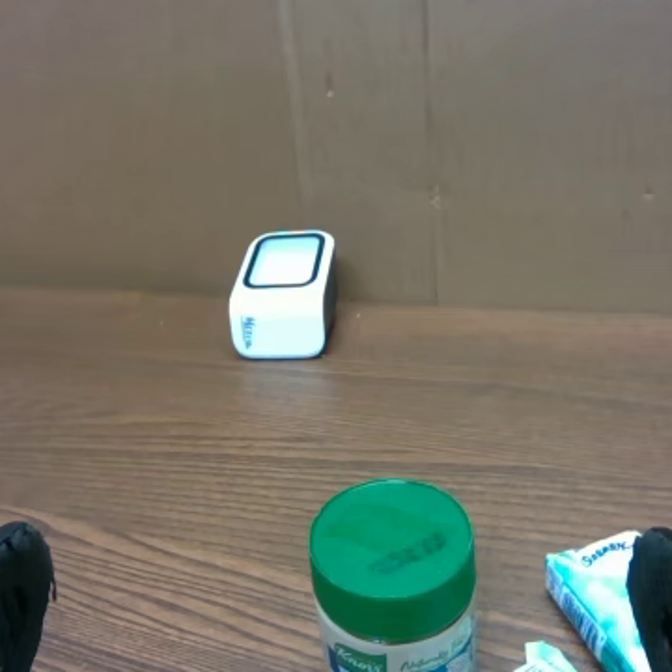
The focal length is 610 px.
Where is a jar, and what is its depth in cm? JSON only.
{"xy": [392, 531], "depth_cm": 24.0}
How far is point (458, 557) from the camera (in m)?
0.23
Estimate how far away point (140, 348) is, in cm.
62.4
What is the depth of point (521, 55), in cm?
51.9
